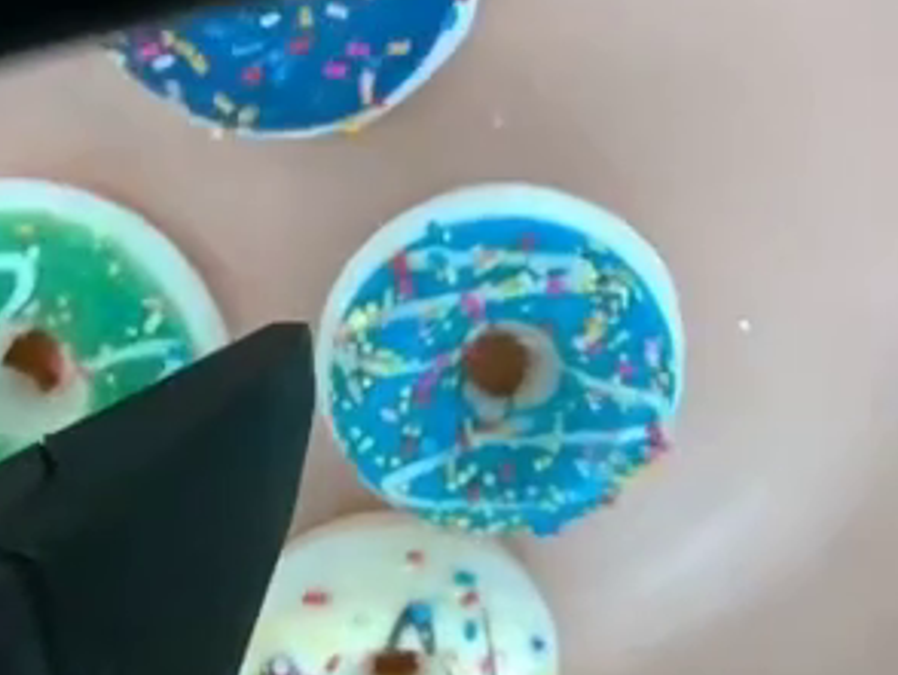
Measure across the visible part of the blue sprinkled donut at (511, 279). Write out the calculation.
Physical span ≈ 4.7 cm
Opposite edges: (500, 187), (500, 532)
Span in pixels = 532 − 187 = 345 px
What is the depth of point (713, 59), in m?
0.134
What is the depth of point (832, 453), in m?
0.153
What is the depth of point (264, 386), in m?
0.091
